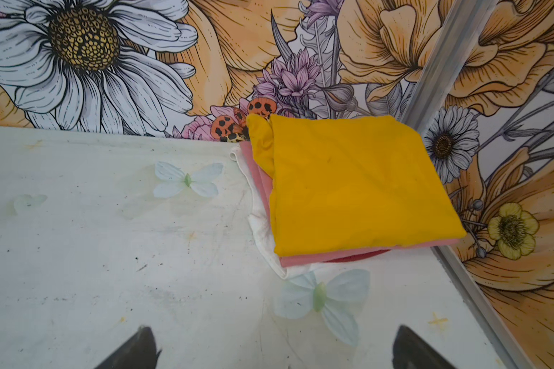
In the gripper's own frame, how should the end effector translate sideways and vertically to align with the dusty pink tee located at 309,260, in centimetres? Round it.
right: 4; down: 7
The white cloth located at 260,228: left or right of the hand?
left
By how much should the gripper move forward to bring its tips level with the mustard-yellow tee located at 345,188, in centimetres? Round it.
18
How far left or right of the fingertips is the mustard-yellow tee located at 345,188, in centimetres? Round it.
right: 8
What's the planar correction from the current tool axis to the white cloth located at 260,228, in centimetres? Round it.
left: 1; down: 7
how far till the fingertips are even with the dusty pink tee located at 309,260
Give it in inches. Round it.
5
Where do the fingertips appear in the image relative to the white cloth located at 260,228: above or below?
below
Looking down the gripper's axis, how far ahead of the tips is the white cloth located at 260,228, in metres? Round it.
0.19
